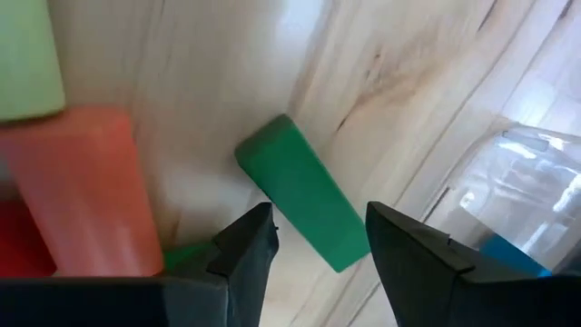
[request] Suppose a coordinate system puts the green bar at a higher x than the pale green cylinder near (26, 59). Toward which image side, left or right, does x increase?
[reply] Right.
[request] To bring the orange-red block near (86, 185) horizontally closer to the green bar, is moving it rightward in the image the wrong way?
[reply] No.
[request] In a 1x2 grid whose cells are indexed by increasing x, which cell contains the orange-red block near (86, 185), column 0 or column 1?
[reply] Column 0.
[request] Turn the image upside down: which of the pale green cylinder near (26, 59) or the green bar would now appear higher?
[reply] The green bar.
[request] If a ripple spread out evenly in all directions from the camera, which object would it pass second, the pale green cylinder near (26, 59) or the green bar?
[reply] The green bar.
